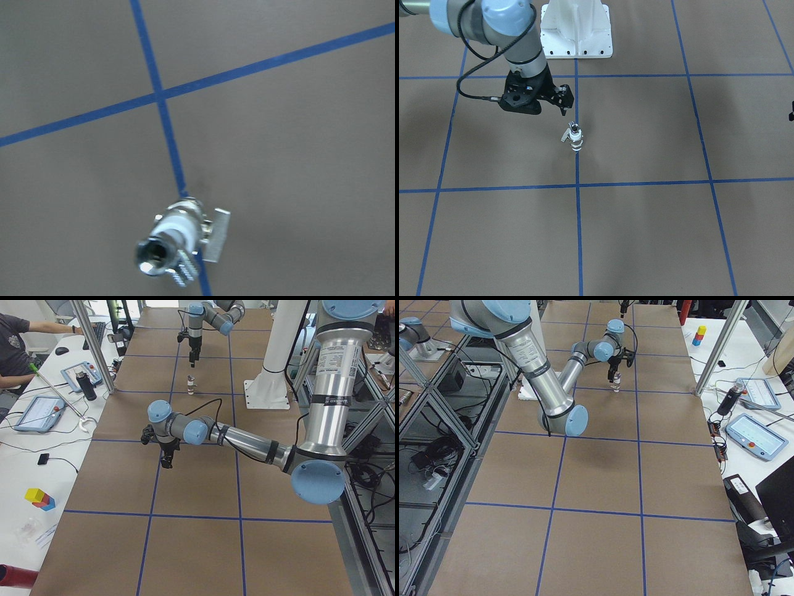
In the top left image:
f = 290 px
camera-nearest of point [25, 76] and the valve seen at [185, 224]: the valve seen at [185, 224]
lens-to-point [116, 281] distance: 32.2 cm
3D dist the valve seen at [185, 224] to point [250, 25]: 21.2 cm
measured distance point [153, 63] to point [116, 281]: 24.7 cm
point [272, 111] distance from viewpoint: 29.6 cm
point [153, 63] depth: 31.1 cm
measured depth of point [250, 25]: 29.7 cm
